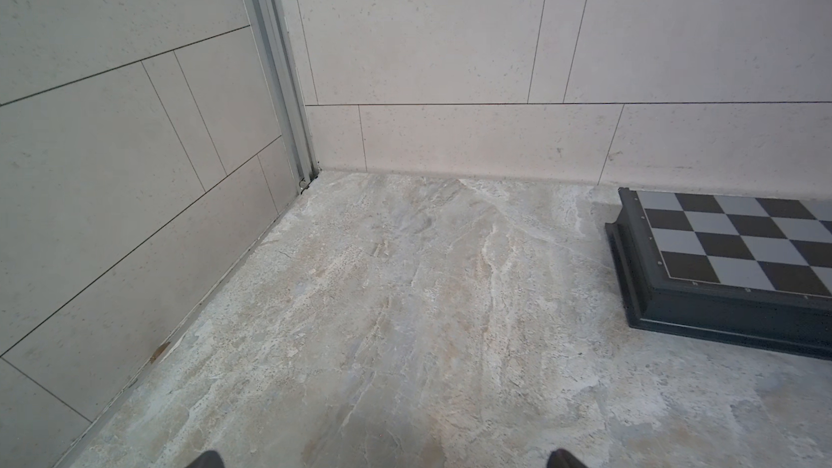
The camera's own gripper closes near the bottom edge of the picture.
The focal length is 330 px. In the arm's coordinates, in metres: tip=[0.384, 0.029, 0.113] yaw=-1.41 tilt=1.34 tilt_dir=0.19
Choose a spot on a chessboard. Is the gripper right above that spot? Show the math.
Chessboard: at (750, 247)
Where the gripper would land: below the image
Offset right in the image ≈ 0.248 m
Offset up in the image ≈ 0.145 m
Image right, in the arm's axes = (cos(yaw), sin(yaw)) = (cos(-1.41), sin(-1.41)) = (0.160, -0.987)
Image up, in the arm's axes = (-sin(yaw), cos(yaw)) = (0.987, 0.160)
Move = offset right · image right + offset up · image up = 0.248 · (0.160, -0.987) + 0.145 · (0.987, 0.160) = (0.183, -0.222) m
Goal = tip + move = (0.384, 0.029) + (0.183, -0.222) = (0.567, -0.193) m
Distance to move = √(0.183² + (-0.222)²) = 0.288 m
Lined up (within 0.02 m)? 0.288 ≥ 0.02, so no
